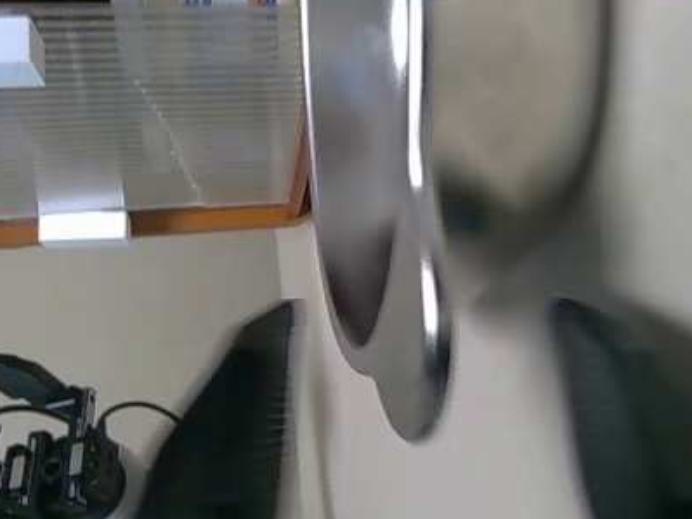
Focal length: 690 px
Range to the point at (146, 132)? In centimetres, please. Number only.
39.5
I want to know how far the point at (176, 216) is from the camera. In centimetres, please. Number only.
52.8
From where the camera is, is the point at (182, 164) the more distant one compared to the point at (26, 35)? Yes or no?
Yes.
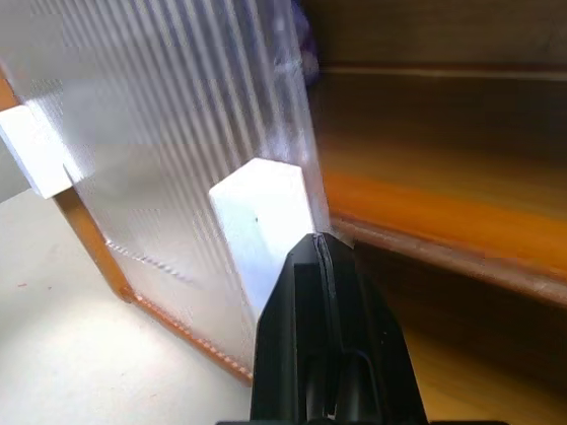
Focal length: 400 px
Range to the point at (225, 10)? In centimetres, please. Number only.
9.8
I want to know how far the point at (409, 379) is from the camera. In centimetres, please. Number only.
6.7
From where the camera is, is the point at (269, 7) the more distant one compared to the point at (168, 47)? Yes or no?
No.
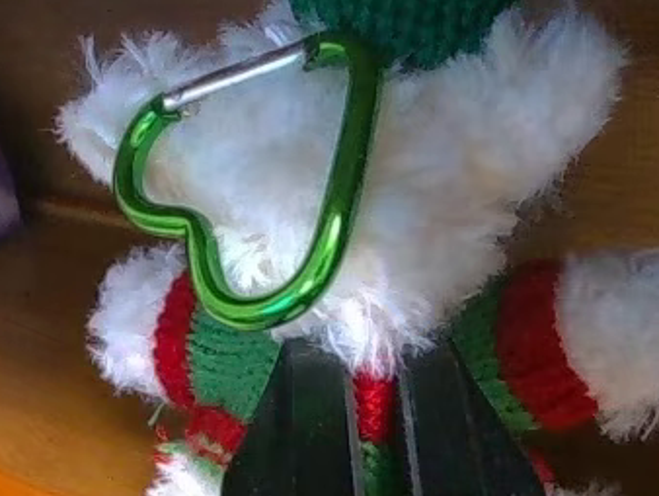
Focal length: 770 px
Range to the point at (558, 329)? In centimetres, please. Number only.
10.3
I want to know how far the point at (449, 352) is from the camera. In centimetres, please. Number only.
9.3
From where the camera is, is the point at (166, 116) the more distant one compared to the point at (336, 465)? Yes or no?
Yes.
